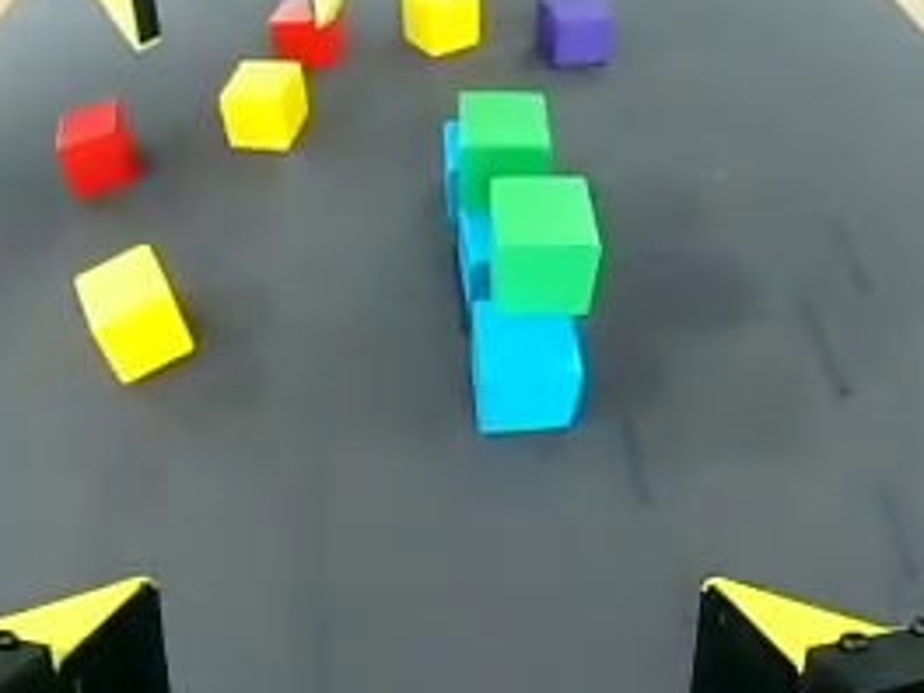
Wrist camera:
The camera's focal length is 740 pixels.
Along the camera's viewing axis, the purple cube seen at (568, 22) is 34.4 cm out.
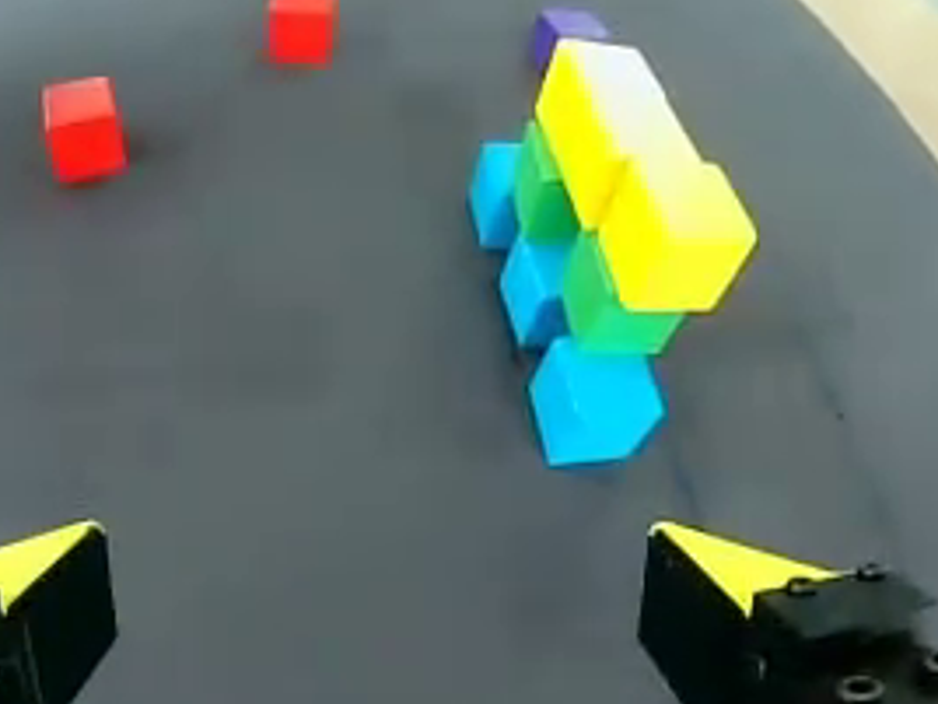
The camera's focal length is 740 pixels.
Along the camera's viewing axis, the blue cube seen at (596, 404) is 21.3 cm out.
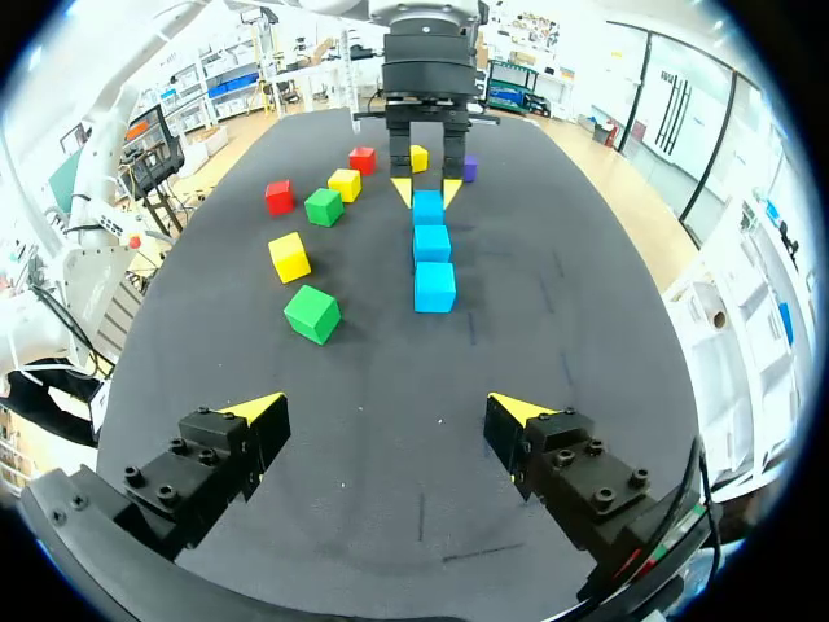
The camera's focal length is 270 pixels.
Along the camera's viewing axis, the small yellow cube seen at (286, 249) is 23.0 cm out.
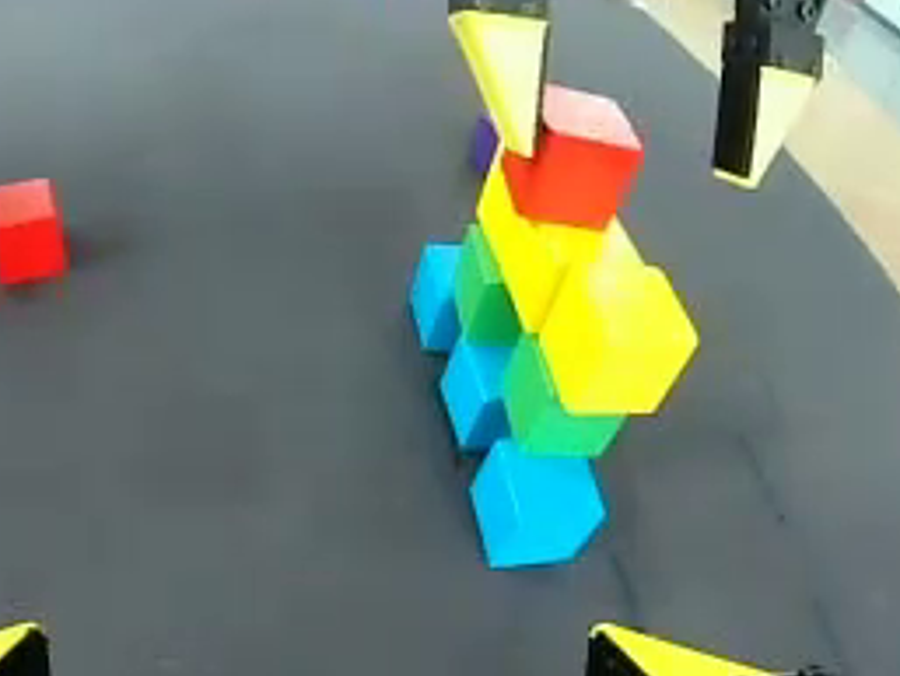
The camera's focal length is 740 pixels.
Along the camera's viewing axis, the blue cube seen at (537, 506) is 21.4 cm out.
